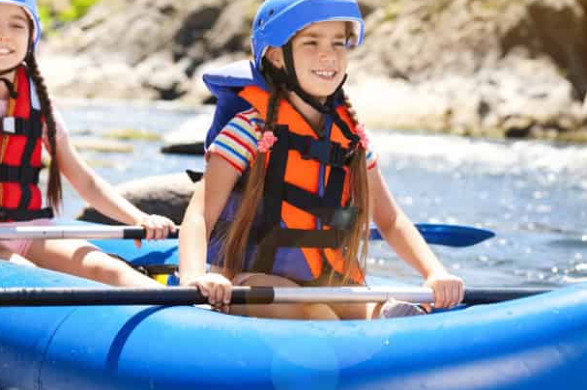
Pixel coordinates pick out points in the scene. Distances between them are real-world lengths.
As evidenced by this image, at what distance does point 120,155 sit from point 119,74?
28.5m

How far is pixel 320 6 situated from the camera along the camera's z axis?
10.3ft

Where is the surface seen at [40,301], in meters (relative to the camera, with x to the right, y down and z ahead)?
(-0.67, 0.28, 3.05)

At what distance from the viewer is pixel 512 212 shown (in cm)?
1032

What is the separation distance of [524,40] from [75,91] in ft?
58.9

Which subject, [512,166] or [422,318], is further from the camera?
[512,166]

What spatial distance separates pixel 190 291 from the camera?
2.99 metres

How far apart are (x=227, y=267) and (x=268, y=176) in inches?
11.7

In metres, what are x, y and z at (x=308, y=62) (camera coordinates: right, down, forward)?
(0.04, -0.39, 3.26)

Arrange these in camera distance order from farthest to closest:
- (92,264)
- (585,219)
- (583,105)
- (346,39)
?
(583,105)
(585,219)
(92,264)
(346,39)

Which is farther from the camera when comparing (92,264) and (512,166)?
(512,166)

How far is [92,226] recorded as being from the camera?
4.35 metres

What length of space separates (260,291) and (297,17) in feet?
2.56

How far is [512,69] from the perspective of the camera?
2873 cm

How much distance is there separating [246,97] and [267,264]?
0.50 meters

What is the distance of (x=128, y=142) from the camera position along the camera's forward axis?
17554mm

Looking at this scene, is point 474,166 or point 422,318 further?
point 474,166

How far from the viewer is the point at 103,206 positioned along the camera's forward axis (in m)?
4.31

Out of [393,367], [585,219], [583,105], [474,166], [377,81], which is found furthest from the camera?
[377,81]

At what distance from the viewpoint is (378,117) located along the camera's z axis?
96.4 ft

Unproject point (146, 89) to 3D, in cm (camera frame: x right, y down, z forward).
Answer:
(-532, -385, 4073)

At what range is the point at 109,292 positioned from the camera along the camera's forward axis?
10.1 ft

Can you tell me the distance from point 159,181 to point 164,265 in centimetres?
274
